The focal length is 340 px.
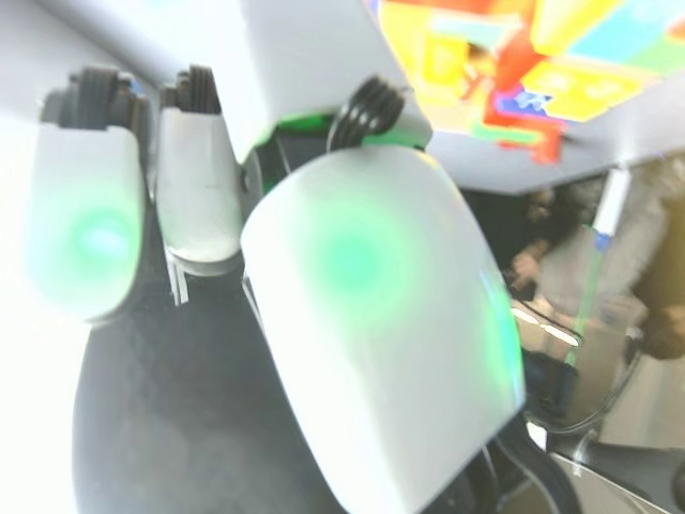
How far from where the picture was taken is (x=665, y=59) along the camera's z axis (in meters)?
0.158

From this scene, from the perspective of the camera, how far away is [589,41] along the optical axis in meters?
0.156

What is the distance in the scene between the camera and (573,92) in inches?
8.22

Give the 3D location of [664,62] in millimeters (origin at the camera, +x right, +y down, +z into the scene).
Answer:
(163, -109, 160)

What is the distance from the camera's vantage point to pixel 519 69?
193mm

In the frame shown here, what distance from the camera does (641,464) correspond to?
447 mm

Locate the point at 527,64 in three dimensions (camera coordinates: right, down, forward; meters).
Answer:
(0.104, -0.121, 0.187)

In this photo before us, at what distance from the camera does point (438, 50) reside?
22.5cm

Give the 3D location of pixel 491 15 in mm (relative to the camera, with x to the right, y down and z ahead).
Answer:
(86, -154, 192)

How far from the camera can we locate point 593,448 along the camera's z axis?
0.511m

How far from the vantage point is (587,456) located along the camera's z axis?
20.08 inches

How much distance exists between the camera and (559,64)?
181 millimetres
